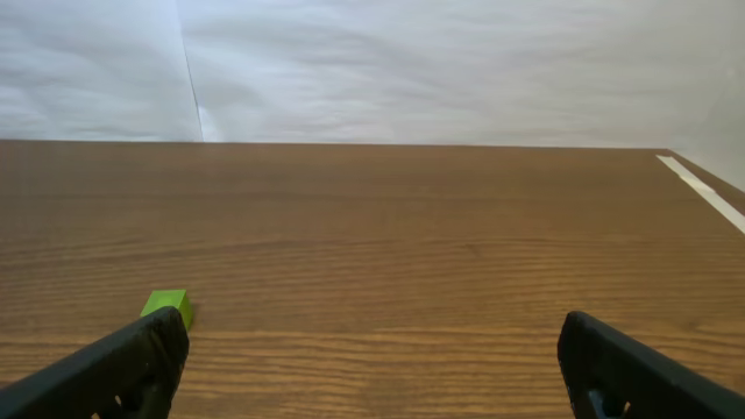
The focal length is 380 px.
L/R offset from the gripper to the green cube: 6.6 inches left
gripper approach distance the green cube: 6.3 inches
